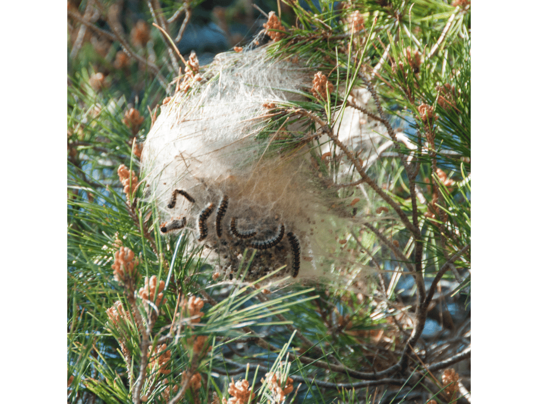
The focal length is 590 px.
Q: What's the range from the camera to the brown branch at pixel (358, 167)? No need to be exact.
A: I'd say 17 inches.
